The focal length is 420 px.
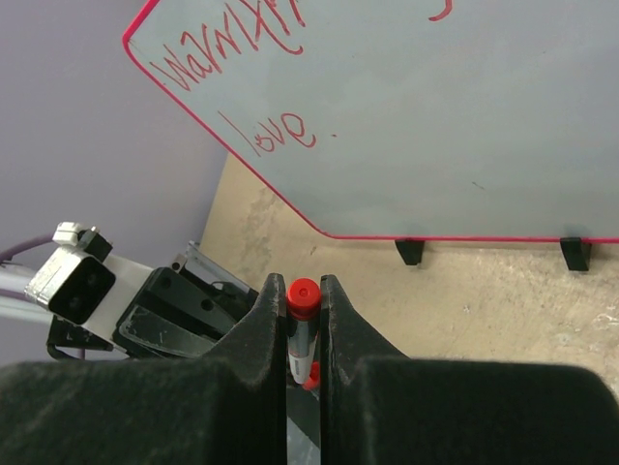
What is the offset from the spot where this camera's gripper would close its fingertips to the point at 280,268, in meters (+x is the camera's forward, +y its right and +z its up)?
(0.458, -0.039, -0.024)

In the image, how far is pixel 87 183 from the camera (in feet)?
2.351

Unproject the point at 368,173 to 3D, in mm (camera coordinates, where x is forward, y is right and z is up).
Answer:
(355, 50, 49)

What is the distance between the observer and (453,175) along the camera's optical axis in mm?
305

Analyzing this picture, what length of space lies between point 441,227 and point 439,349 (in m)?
0.113

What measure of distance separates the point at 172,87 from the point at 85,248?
18.1 cm

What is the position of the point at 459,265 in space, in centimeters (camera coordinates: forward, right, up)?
(39.0, 14.0, -3.1)

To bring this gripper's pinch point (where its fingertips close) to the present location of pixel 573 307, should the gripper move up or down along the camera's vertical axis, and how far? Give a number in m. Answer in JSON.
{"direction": "down", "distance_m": 0.028}

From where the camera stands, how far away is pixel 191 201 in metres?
0.827

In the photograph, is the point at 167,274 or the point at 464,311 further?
the point at 464,311

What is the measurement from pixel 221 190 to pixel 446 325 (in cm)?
54.0

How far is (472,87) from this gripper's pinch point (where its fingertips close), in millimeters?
165

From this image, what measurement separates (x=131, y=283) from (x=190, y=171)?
0.546 metres

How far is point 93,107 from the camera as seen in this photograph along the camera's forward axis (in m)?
0.698

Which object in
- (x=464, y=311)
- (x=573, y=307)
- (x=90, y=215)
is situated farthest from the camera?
(x=90, y=215)

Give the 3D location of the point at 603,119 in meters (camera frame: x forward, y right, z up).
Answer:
(0.211, 0.149, 0.057)

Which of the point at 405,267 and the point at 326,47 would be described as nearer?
the point at 326,47

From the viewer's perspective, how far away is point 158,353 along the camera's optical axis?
0.922ft

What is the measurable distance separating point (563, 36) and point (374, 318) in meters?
0.324

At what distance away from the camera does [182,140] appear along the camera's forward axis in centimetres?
79.2

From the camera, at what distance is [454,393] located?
0.033m

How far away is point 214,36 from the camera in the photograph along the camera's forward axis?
11.74 inches

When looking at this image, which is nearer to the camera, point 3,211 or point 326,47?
point 326,47

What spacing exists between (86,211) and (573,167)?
2.377 ft

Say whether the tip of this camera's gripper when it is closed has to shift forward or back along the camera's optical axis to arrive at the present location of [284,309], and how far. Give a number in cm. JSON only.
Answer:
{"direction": "back", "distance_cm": 3.6}

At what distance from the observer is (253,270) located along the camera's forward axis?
65.7 cm

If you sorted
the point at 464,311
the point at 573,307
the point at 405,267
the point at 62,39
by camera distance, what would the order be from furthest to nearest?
the point at 62,39, the point at 405,267, the point at 464,311, the point at 573,307
